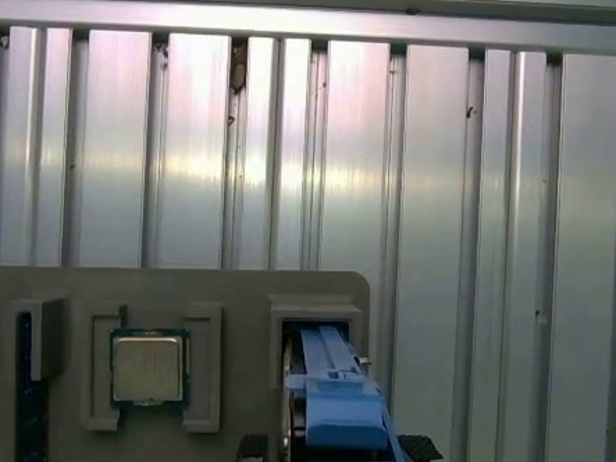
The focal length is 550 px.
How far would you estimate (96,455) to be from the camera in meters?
0.260

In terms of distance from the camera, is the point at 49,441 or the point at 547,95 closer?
the point at 49,441

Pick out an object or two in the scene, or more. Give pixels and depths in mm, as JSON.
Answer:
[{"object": "small square silver chip", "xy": [148, 369], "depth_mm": 251}]

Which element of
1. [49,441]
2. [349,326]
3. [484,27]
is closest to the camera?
[349,326]

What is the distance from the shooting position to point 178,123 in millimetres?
276

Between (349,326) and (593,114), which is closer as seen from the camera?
(349,326)

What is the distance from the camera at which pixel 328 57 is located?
28.0 cm

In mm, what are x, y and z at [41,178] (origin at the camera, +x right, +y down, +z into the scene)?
(-134, -26, 273)

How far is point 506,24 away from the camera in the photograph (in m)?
0.283

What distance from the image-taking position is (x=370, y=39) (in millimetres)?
281

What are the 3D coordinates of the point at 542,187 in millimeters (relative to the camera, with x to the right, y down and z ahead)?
(120, -22, 284)

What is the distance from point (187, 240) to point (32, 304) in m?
0.076

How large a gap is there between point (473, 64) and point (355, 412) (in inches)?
8.71

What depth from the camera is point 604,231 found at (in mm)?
282

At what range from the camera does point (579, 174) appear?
28.3cm

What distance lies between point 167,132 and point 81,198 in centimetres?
5.4

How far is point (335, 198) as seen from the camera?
278 mm

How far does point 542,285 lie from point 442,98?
109 mm
